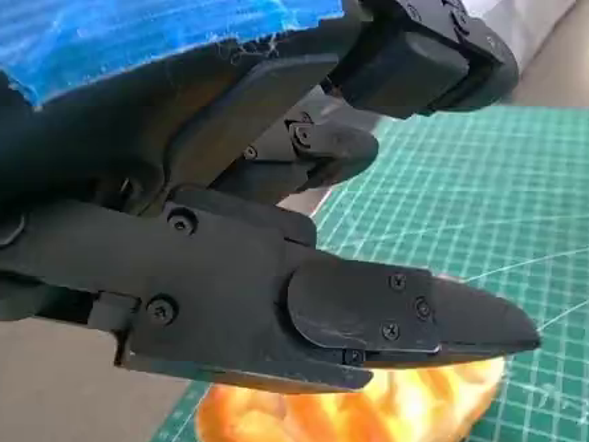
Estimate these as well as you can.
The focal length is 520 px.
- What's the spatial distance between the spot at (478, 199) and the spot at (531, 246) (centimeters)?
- 4.9 cm
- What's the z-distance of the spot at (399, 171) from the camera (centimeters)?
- 33.6 cm
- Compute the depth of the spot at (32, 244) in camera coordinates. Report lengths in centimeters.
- 6.3 cm
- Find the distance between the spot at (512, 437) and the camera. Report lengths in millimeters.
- 180 mm
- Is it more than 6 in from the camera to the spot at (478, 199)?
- yes
